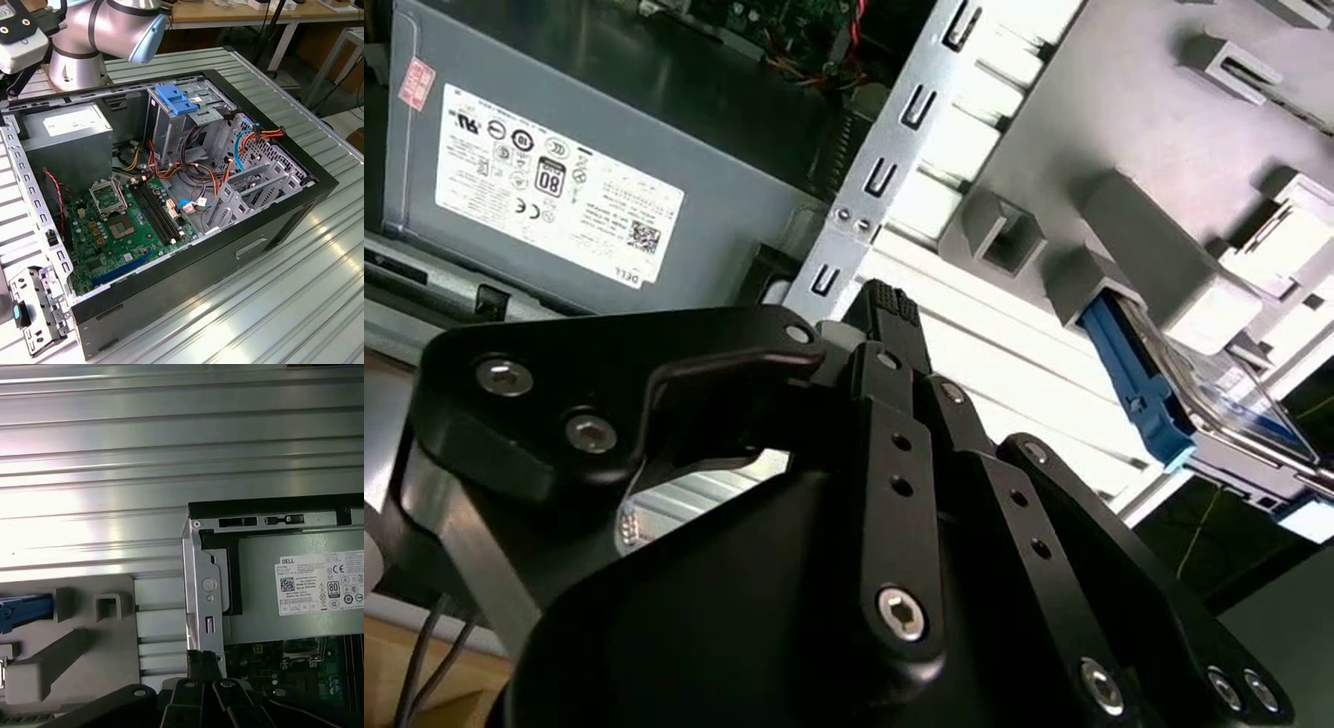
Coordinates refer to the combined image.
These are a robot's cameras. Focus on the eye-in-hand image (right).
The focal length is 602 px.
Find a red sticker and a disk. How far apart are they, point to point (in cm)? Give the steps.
Red sticker: pixel (418, 79), depth ≈ 18.1 cm
Disk: pixel (1140, 375), depth ≈ 27.6 cm
Gap in the image plane ≈ 28.3 cm
Depth gap = 27.6 - 18.1 = 9.5 cm
Straight-line distance = sqrt(gap in the image plane^2 + depth gap^2) = sqrt(28.3^2 + 9.5^2) = 29.9 cm
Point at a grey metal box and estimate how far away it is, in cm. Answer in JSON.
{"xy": [744, 138], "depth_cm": 20.6}
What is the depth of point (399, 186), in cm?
20.0
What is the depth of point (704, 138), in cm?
19.0
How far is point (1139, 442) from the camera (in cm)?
44.3
